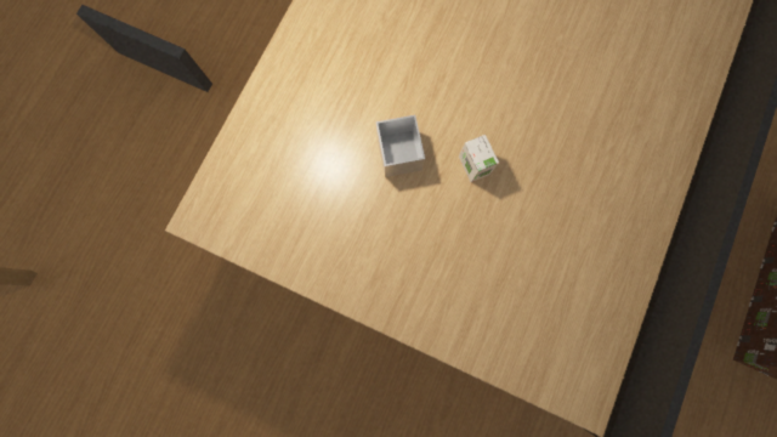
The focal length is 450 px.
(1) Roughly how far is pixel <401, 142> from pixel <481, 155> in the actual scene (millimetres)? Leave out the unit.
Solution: 206
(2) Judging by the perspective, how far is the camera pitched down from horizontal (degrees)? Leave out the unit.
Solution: 79
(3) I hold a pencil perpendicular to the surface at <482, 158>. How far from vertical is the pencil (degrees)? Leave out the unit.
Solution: 0
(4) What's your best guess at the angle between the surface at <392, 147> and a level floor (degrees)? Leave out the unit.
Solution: 0
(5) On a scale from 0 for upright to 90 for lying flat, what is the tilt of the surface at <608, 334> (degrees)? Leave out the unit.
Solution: 90
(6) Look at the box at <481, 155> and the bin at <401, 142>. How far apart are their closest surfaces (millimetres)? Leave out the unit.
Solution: 93
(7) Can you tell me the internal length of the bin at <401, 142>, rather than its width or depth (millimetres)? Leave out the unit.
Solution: 98
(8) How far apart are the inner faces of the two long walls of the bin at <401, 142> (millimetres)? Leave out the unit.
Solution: 83
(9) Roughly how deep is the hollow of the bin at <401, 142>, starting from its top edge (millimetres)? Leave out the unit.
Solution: 85
